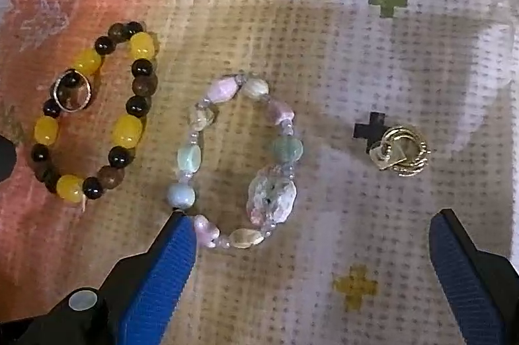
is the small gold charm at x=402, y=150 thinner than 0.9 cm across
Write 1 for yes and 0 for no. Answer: 0
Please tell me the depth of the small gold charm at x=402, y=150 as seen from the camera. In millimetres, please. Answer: 146 mm
